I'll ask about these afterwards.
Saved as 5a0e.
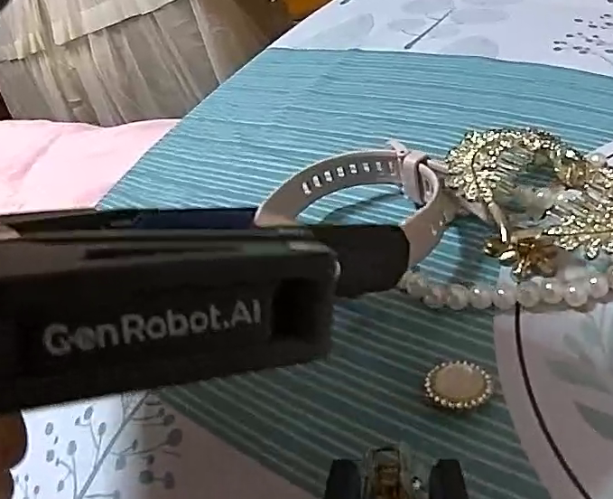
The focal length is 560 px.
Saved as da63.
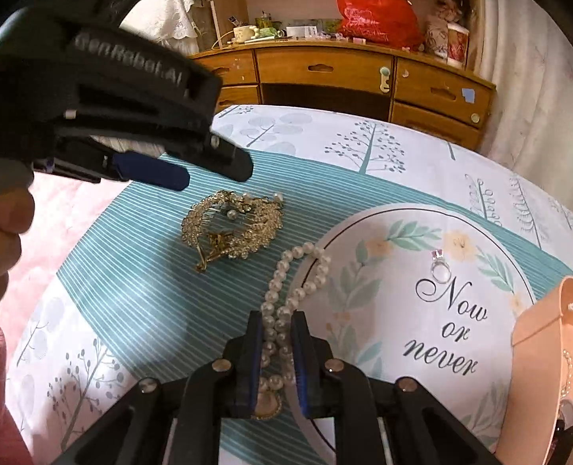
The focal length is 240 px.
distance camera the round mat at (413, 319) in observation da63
approximately 12.0 cm
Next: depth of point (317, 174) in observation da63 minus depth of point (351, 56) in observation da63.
approximately -40.4 cm
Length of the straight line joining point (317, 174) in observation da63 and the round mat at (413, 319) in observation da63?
approximately 14.4 cm
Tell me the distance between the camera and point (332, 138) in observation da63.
approximately 25.6 cm
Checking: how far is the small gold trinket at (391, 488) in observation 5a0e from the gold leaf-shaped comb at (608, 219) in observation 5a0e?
approximately 11.2 cm
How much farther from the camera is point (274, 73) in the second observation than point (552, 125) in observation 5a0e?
54.6 cm
